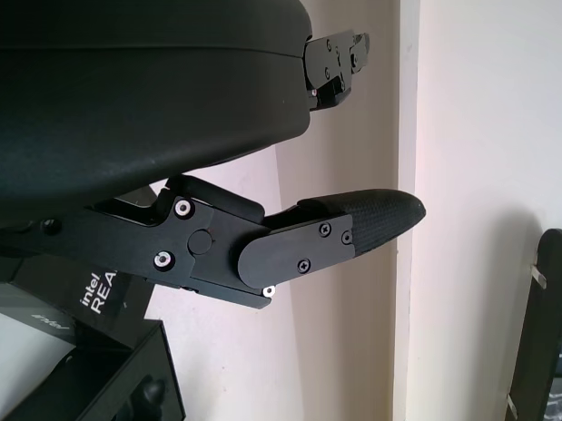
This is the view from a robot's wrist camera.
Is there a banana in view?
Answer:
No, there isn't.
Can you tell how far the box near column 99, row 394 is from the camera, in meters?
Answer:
0.175 meters
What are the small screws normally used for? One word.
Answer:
Fastening
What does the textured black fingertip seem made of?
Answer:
It seems to be made of rubber.
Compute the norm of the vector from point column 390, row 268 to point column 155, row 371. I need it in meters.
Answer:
0.485 meters
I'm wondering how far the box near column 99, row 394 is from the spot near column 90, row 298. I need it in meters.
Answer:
0.051 meters
